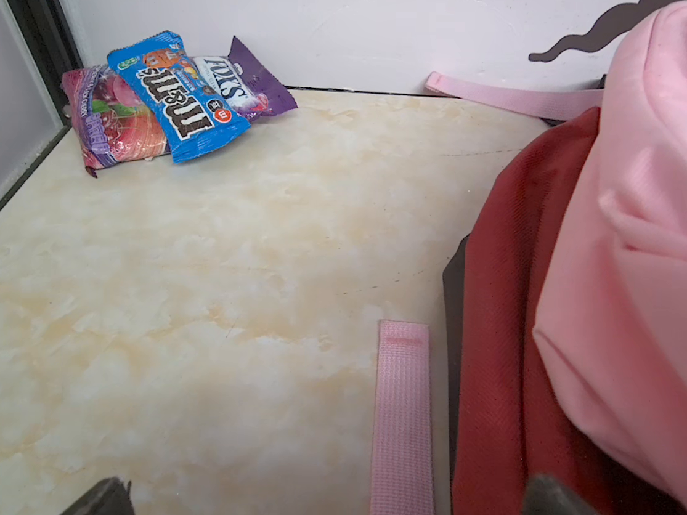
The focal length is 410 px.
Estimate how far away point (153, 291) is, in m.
0.238
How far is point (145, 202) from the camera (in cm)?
29.0
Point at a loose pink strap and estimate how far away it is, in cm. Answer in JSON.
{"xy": [401, 476], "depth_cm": 17.3}
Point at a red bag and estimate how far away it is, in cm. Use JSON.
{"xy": [514, 363], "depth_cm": 14.8}
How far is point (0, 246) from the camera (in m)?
0.261
